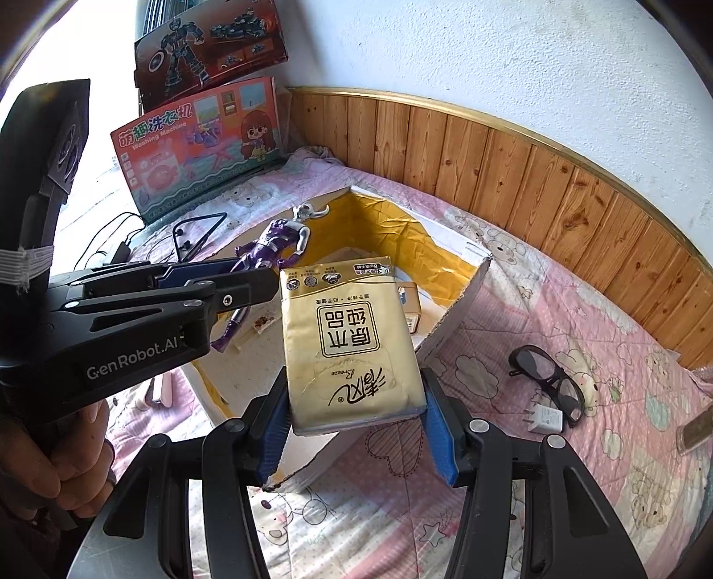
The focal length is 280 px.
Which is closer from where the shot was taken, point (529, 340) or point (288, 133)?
point (529, 340)

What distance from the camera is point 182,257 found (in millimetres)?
442

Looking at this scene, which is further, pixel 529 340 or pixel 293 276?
pixel 529 340

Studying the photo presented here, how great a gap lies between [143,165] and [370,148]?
1.930 feet

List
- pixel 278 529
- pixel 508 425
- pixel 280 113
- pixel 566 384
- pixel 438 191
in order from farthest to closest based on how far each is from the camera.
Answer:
pixel 280 113
pixel 438 191
pixel 566 384
pixel 508 425
pixel 278 529

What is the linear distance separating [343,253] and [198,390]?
318 mm

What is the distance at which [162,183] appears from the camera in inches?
20.93

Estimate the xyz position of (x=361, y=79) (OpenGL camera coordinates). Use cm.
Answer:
(1.2, 53.4, -49.8)

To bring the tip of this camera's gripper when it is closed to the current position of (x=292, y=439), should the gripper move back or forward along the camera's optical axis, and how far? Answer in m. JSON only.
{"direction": "forward", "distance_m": 0.124}

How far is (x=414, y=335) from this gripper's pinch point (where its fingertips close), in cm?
22.5

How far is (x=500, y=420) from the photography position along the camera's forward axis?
0.27m

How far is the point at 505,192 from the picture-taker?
0.47 metres

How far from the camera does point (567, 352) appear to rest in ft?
1.04

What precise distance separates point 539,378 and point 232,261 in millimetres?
366

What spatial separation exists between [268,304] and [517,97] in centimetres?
56.2

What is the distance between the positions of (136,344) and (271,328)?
11.51 inches

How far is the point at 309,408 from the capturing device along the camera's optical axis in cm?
9.6

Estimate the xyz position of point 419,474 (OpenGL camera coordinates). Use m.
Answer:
(0.063, -0.173, -0.231)

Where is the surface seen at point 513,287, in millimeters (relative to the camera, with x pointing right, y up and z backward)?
(258, 25, -399)

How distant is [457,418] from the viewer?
0.08 metres

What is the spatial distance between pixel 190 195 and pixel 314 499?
0.76 meters

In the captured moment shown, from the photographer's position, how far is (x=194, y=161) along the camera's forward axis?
1.871ft

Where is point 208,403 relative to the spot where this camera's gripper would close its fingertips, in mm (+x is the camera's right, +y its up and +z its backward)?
(-108, -37, -38)

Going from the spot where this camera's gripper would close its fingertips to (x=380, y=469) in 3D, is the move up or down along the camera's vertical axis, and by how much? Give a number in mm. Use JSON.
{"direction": "down", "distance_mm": 130}

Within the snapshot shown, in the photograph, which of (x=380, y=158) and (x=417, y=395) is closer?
(x=417, y=395)

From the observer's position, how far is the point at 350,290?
0.385 feet

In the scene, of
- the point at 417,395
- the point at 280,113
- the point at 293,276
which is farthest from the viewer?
the point at 280,113
